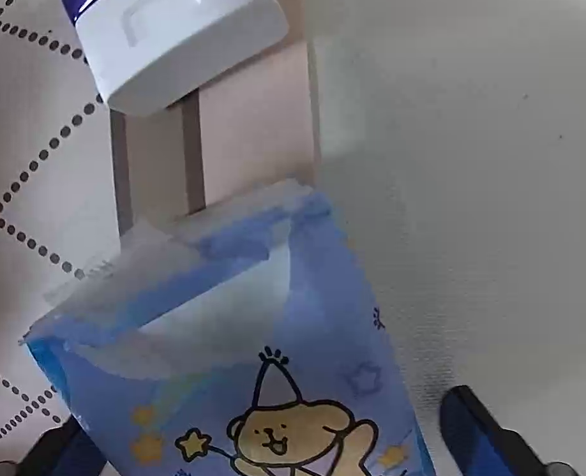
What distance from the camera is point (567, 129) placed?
0.270 feet

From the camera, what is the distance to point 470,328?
0.090m

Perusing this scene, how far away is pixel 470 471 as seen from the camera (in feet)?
0.256

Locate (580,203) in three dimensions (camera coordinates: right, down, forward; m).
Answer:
(0.078, -0.011, 0.085)

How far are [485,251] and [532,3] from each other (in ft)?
0.229

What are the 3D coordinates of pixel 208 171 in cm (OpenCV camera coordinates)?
(-1.8, -1.5, 8.4)

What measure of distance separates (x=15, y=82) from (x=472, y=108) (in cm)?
11.5

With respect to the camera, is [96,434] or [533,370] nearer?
[96,434]

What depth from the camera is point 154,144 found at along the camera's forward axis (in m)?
0.083

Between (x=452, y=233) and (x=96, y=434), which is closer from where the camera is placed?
(x=96, y=434)

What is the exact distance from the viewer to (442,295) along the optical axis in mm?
89

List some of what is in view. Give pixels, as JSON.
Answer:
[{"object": "bear drawing", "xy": [258, 406]}]

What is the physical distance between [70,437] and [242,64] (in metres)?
0.092

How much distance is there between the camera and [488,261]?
0.288 ft

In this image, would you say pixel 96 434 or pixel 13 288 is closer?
pixel 96 434

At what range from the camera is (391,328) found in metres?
0.090

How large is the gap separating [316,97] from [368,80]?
0.012 meters

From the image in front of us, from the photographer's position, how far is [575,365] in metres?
0.093
